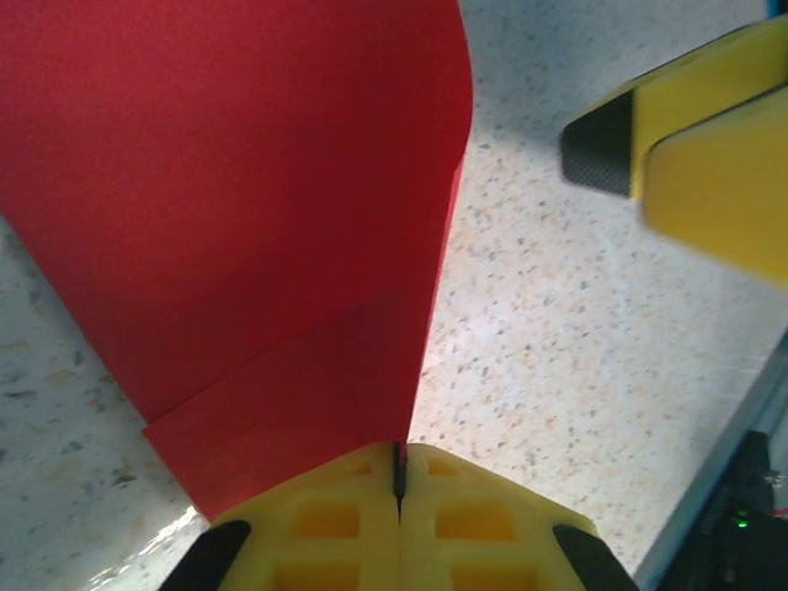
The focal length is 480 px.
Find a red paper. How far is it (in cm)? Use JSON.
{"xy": [228, 187], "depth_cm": 11.0}
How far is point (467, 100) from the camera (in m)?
0.162
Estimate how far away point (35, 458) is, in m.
0.088
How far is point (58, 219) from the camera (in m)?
0.090
